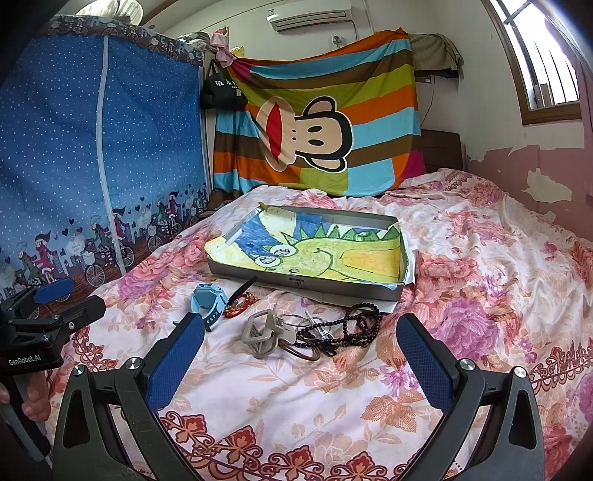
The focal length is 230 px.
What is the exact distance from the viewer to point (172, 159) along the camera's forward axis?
40.49 inches

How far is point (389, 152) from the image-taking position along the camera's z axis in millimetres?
1295

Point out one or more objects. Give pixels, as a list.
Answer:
- rings [297,320]

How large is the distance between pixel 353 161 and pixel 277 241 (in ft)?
3.716

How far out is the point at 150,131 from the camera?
2.767ft

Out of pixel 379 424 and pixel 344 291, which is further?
pixel 344 291

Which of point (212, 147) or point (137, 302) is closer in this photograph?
point (137, 302)

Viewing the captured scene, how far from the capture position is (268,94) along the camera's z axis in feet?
4.725

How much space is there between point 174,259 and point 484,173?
189.1 centimetres

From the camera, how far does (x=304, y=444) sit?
128mm

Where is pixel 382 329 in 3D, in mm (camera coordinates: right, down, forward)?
(111, 105, 273)

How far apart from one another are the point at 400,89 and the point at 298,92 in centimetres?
77.3

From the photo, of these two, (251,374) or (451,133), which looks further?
(451,133)

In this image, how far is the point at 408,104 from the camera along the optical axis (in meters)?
1.242

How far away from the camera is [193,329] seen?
0.095m

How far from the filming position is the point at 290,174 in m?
1.364

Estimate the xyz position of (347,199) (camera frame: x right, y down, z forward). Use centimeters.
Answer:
(24.2, -24.8, 108.6)

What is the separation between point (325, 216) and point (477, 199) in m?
0.975
